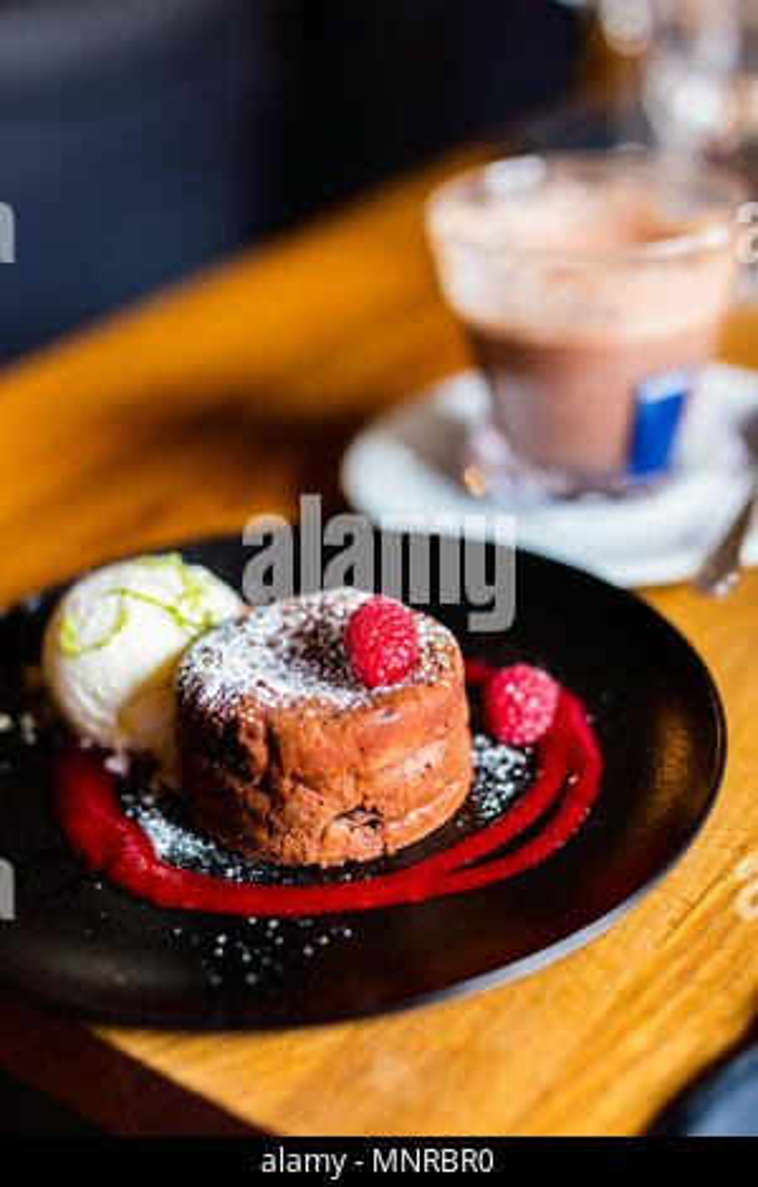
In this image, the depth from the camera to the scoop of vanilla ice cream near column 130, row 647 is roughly 51.0 cm.
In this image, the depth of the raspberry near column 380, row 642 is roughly 47.1 cm.
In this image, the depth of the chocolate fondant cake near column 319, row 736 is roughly 46.2 cm.
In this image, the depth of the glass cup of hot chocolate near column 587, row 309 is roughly 60.8 cm.
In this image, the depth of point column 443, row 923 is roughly 44.3 cm.
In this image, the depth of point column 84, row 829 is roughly 48.0 cm.
